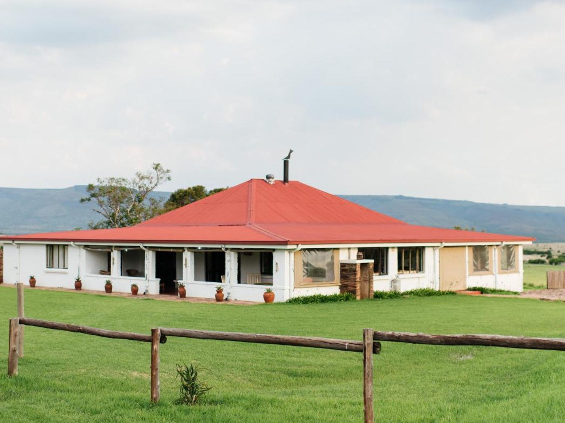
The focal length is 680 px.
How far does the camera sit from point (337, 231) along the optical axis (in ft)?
101

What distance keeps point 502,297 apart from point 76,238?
63.2 ft

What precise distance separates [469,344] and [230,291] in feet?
65.3

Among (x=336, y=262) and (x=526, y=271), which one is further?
(x=526, y=271)

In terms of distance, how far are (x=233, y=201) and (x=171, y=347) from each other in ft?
72.5

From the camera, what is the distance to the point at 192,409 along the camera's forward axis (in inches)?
317

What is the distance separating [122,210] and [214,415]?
51422mm

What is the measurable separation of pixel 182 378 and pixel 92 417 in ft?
4.28

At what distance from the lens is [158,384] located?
8.42 meters

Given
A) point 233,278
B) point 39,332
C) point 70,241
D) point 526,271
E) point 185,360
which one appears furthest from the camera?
point 526,271

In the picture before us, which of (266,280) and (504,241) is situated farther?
(504,241)

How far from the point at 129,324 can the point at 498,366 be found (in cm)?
919

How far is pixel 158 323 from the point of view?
1770 cm

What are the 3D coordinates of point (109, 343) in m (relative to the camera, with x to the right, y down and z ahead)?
(-3.63, 2.77, 14.17)

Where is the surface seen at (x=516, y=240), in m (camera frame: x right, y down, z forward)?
(11.94, 1.50, 34.95)

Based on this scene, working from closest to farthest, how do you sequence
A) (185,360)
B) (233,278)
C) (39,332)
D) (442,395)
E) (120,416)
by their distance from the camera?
(120,416), (442,395), (185,360), (39,332), (233,278)

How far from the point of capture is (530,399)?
8.28 metres

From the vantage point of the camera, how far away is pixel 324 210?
122 feet

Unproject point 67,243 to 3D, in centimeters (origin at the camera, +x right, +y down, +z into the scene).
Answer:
(-1015, 152, 3181)

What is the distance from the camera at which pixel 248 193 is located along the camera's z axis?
36.0 m

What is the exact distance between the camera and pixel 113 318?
18453 millimetres

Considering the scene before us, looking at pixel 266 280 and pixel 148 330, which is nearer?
pixel 148 330

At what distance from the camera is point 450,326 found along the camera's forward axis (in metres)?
17.7
